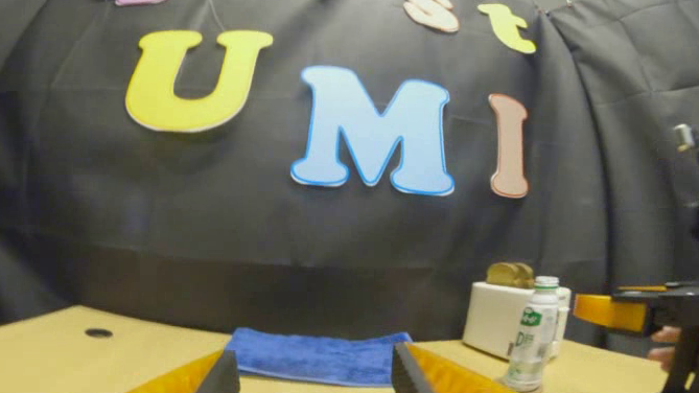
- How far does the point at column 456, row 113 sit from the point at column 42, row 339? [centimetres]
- approx. 110.9 centimetres
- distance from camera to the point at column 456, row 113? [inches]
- approx. 33.2 inches
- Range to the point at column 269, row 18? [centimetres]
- approx. 79.6 centimetres
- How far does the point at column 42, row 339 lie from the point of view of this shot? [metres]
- approx. 0.347 metres
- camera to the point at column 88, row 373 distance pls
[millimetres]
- approx. 306 millimetres
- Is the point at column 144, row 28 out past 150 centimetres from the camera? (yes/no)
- no
